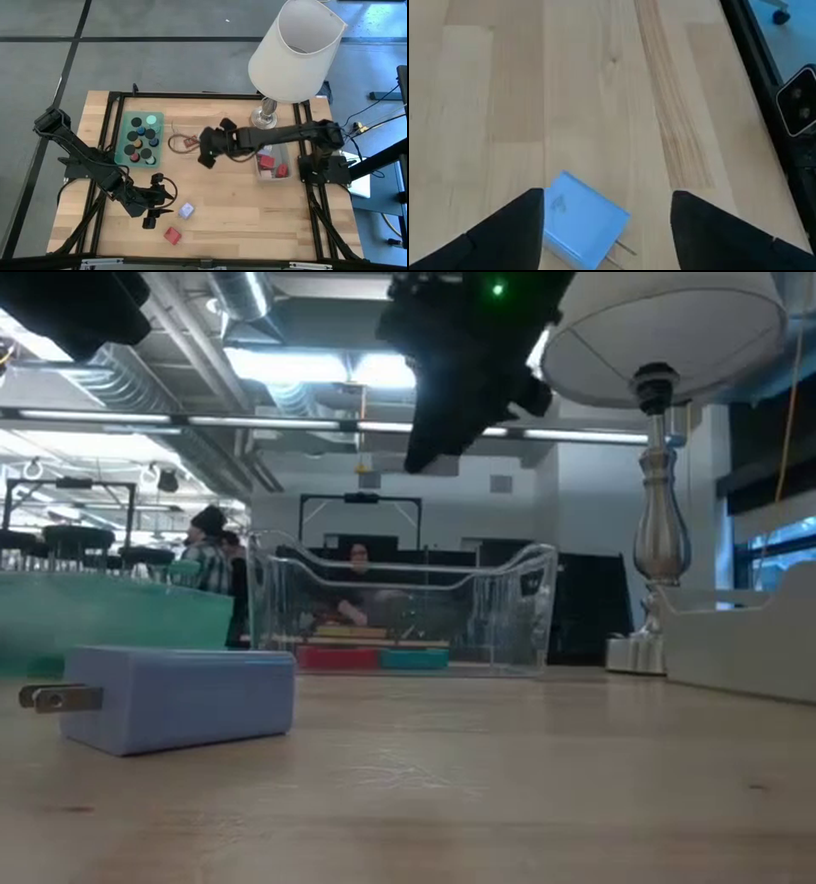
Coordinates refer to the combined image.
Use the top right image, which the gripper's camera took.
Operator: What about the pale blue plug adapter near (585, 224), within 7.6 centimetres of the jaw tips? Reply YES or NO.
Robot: NO.
